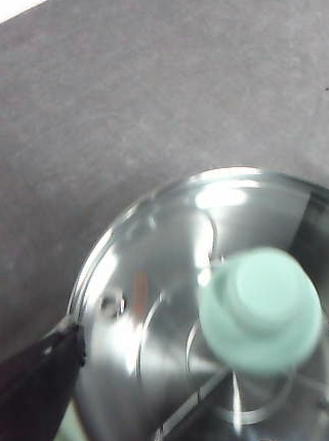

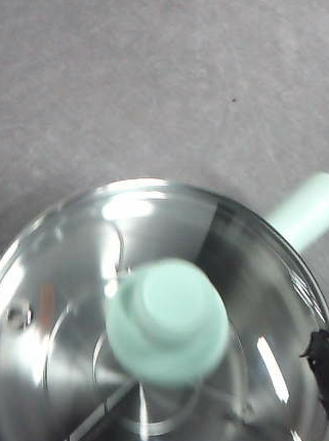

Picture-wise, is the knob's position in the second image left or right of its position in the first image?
Left

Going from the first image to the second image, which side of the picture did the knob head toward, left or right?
Left

